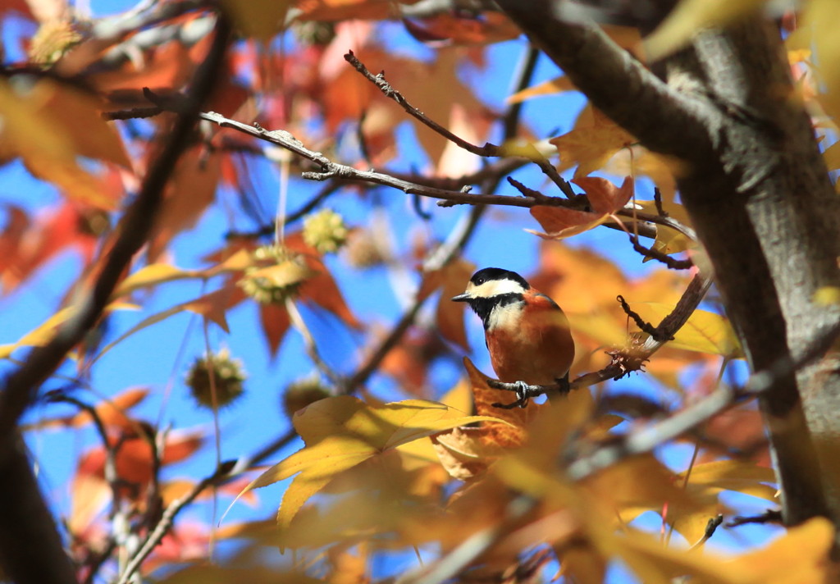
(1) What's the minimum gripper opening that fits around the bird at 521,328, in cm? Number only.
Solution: 4.8
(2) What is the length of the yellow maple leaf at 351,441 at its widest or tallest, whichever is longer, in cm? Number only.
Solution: 10.9
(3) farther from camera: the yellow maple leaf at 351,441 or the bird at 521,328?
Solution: bird
